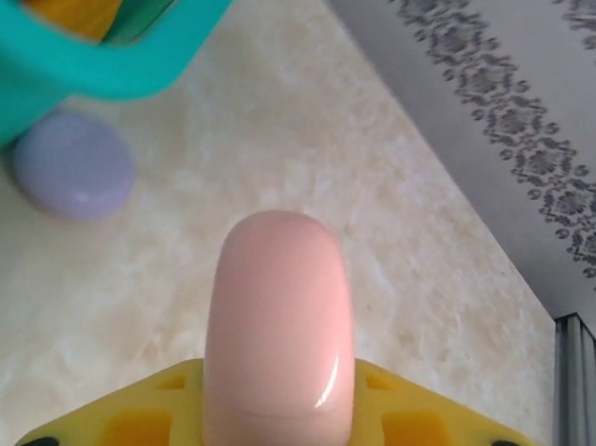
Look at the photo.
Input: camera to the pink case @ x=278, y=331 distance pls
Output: 59 millimeters
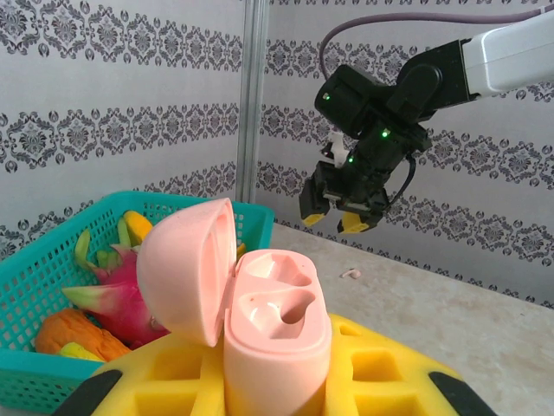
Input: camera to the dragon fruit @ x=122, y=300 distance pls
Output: 338 millimeters
